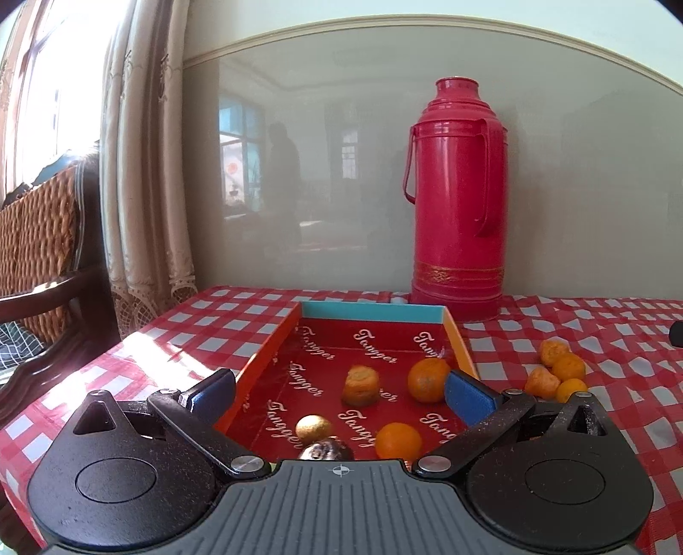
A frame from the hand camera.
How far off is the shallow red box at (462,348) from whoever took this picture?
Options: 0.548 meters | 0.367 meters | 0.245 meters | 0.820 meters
0.245 meters
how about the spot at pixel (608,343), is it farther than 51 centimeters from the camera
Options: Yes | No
No
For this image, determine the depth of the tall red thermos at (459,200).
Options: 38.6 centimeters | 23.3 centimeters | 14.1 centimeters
38.6 centimeters
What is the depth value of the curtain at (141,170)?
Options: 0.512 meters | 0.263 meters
0.512 meters
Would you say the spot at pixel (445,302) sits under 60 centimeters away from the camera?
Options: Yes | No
Yes
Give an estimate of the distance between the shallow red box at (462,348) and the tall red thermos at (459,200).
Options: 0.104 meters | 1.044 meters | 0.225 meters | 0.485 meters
0.225 meters
